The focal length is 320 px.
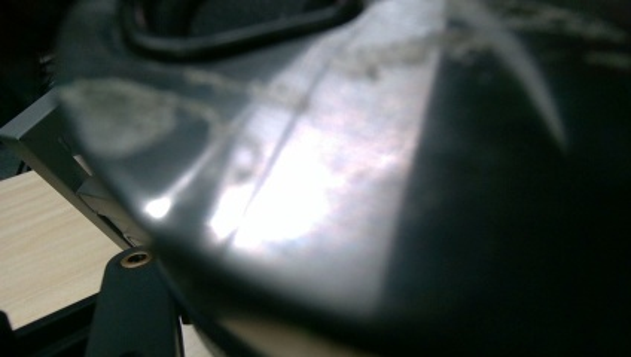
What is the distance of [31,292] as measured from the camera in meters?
0.276

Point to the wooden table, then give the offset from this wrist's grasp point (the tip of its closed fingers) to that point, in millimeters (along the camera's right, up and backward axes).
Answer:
(37, 246), offset (-276, -59, -194)

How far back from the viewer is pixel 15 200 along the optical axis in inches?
13.67

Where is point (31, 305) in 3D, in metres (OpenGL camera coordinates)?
(-0.236, -0.107, -0.268)

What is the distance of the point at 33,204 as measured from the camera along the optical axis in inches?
13.45

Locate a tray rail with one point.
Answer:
(37, 146)

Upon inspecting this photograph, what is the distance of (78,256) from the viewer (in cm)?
29.7

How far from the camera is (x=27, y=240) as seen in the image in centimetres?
31.2

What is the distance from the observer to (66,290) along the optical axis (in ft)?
0.903

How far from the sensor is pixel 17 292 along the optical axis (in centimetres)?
27.7

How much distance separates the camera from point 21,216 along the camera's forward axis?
332mm
